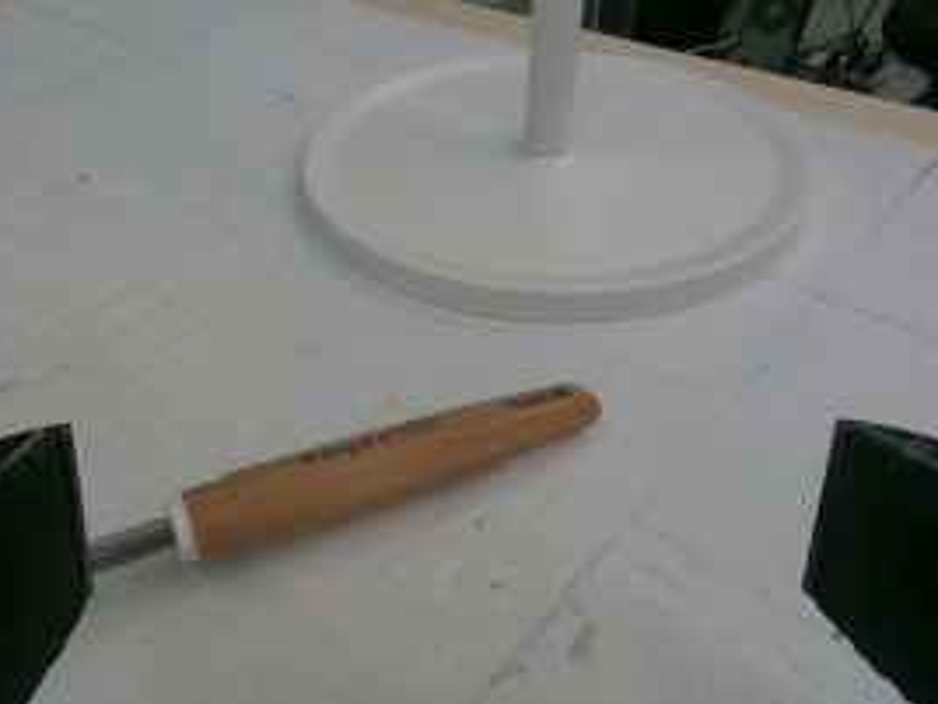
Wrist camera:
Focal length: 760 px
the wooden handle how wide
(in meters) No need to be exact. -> ~0.02 m.
